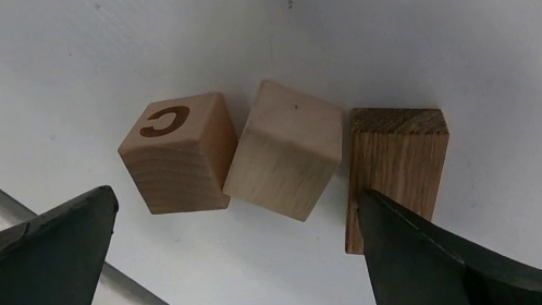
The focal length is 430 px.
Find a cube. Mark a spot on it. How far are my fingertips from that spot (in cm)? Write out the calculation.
Where the fingertips would meet: at (235, 198), depth: about 14.9 cm
Cube: at (286, 160), depth: about 12.9 cm
Ahead = object depth - fingertip depth = 12.9 - 14.9 = -2.0 cm
Right of the fingertips: about 1.6 cm
Down from the fingertips: about -1.4 cm
Distance = sqrt(ahead^2 + right^2 + down^2) = sqrt((-2.0)^2 + 1.6^2 + (-1.4)^2) = 2.9 cm
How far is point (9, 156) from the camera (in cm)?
19.3
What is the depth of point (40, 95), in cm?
16.9
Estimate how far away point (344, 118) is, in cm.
14.9
